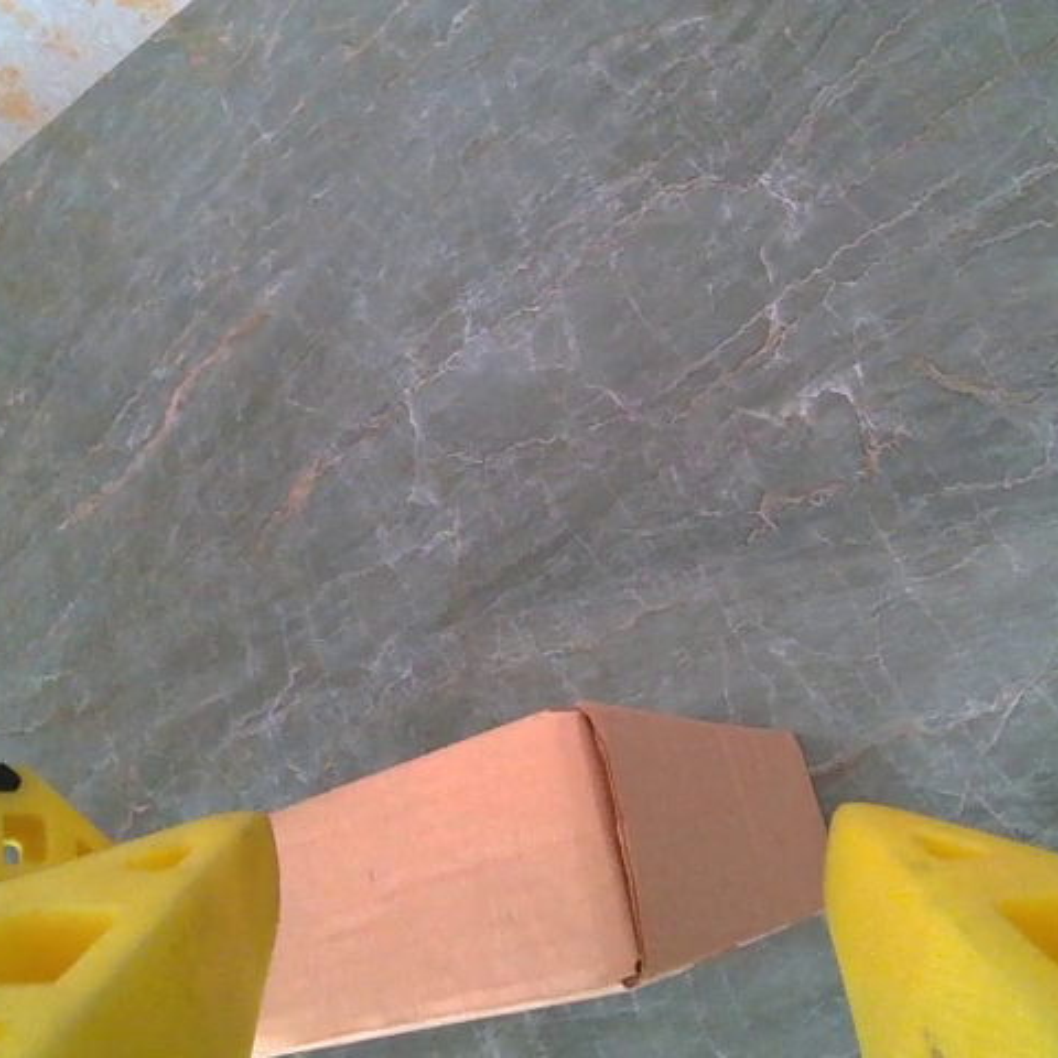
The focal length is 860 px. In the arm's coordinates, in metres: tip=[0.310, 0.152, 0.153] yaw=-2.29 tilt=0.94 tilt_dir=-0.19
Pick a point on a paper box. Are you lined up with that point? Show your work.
Paper box: at (563, 858)
Going straight down, the gripper lands at: (881, 823)
Gap right in the image: about -0.017 m
Gap up in the image: about -0.003 m
Image right, in the arm's axes = (cos(yaw), sin(yaw)) = (cos(-2.29), sin(-2.29)) = (-0.659, -0.752)
Image up, in the arm's axes = (-sin(yaw), cos(yaw)) = (0.752, -0.659)
Move = gap right * image right + gap up * image up = -0.017 * (-0.659, -0.752) + (-0.003) * (0.752, -0.659) = (0.009, 0.015) m
New position = tip + move = (0.310, 0.152) + (0.009, 0.015) = (0.319, 0.167) m
Distance to move = sqrt(0.009^2 + 0.015^2) = 0.017 m
Lined up (within 0.02 m)? 0.017 < 0.02, so yes
